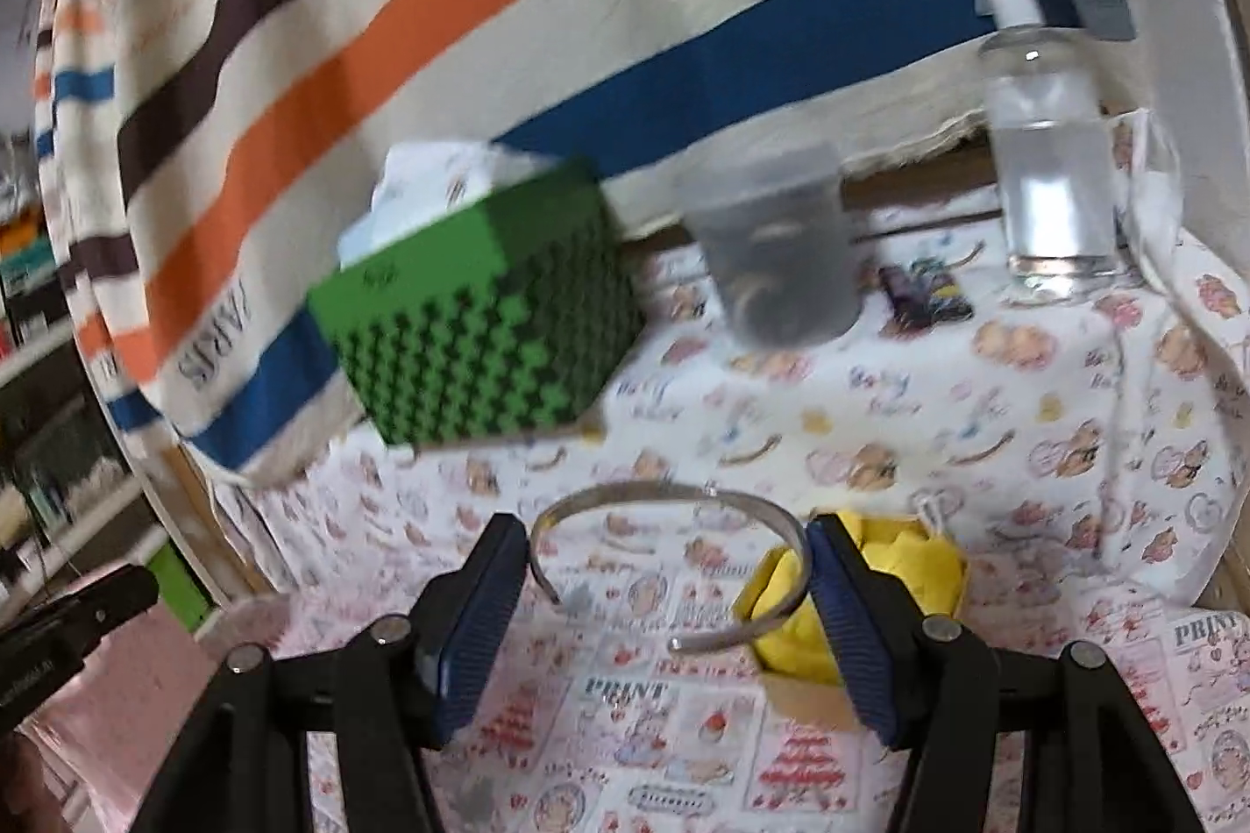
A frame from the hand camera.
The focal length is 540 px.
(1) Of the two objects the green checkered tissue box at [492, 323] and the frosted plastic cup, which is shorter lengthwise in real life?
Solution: the frosted plastic cup
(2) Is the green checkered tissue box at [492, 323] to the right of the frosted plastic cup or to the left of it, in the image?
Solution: left
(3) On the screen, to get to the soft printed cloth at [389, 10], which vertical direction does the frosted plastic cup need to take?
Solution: up
